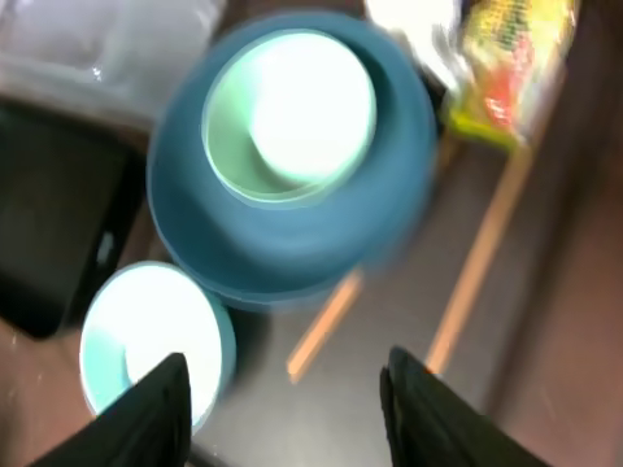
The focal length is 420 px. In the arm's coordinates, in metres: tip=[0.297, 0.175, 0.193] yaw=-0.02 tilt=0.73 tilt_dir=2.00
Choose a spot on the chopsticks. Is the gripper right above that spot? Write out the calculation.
Chopsticks: pixel (478, 271)
Spot straight below the gripper: (390, 346)
Gap right in the picture ≈ 0.056 m
Gap up in the picture ≈ 0.046 m
Picture right, in the arm's axes = (cos(yaw), sin(yaw)) = (cos(-0.02), sin(-0.02)) = (1.000, -0.020)
Picture up, in the arm's axes = (-sin(yaw), cos(yaw)) = (0.020, 1.000)
Move = gap right × picture right + gap up × picture up = 0.056 × (1.000, -0.020) + 0.046 × (0.020, 1.000) = (0.057, 0.045) m
Target = tip + move = (0.297, 0.175) + (0.057, 0.045) = (0.354, 0.220) m
Distance to move = √(0.057² + 0.045²) = 0.073 m
Lined up (within 0.02 m)? 0.073 ≥ 0.02, so no
